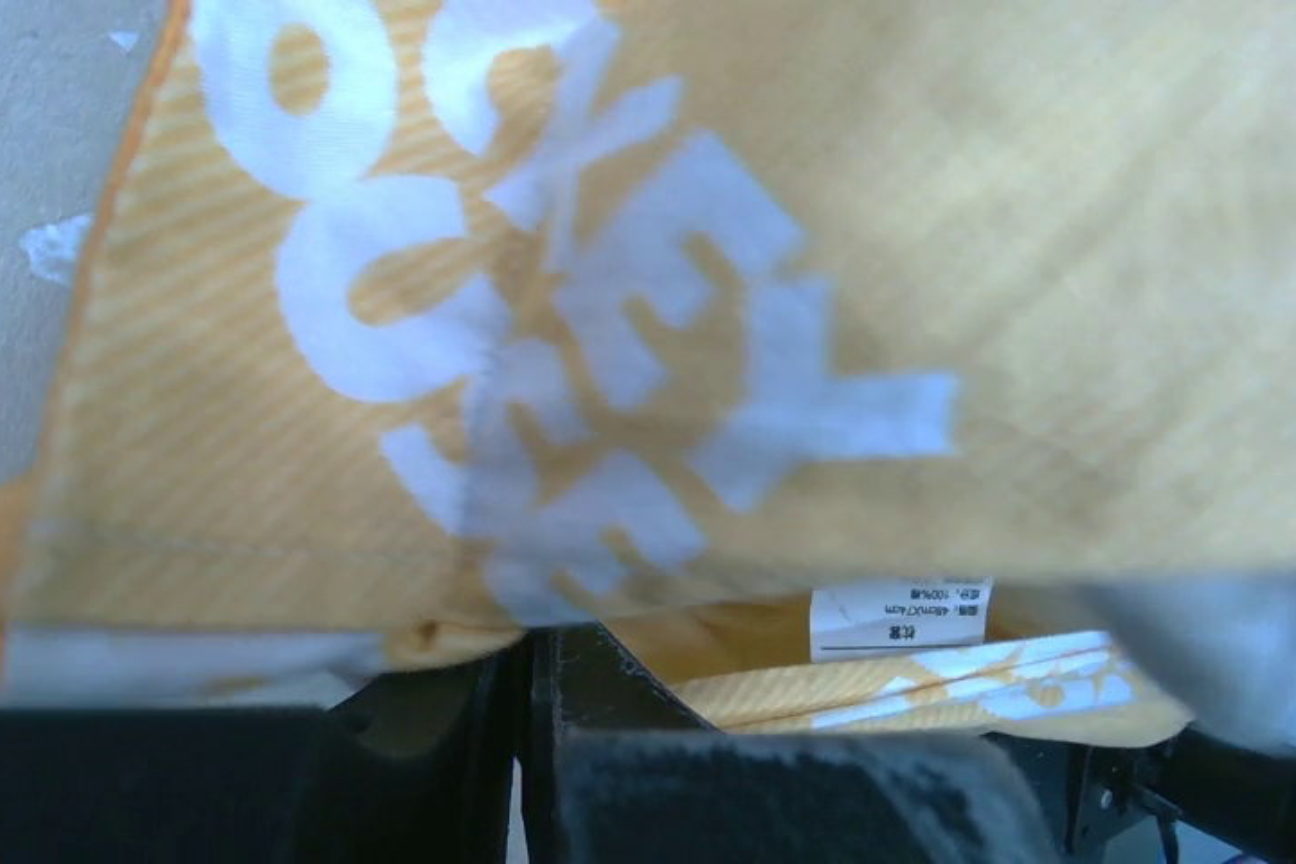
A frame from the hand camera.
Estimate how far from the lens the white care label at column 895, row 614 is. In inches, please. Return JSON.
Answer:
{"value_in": 6.3}
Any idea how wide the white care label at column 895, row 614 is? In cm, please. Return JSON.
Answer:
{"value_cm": 1.5}
